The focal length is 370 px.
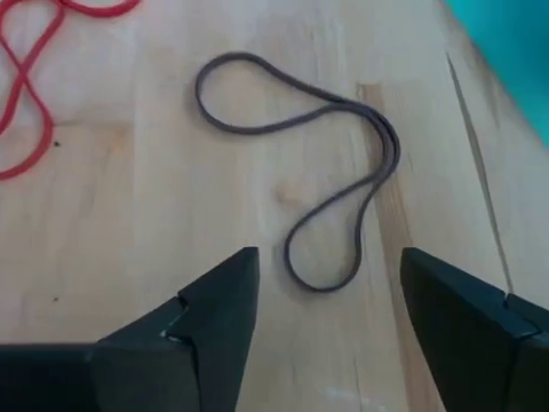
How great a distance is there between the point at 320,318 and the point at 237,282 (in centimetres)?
5.2

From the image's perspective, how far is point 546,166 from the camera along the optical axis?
0.464 feet

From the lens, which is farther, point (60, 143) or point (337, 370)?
point (60, 143)

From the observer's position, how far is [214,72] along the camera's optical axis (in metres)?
0.152

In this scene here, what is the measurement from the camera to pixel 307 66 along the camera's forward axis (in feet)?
0.505

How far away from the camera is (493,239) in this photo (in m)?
0.132

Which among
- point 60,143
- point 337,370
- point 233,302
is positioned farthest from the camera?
point 60,143

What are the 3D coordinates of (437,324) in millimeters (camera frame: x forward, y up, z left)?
(84, -28, -38)

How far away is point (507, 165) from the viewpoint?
0.141 metres

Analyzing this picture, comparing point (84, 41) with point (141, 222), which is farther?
point (84, 41)

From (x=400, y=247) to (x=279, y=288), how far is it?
46mm

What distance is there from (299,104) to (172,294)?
8.5cm

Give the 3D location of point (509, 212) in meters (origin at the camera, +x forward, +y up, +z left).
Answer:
(0.136, -0.002, -0.090)

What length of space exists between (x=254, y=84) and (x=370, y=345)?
0.107 metres

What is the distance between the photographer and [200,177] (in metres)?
0.138

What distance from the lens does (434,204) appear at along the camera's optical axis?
136 mm

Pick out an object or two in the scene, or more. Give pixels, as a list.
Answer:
- dark band [392,144]

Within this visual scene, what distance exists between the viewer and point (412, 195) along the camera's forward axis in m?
0.137
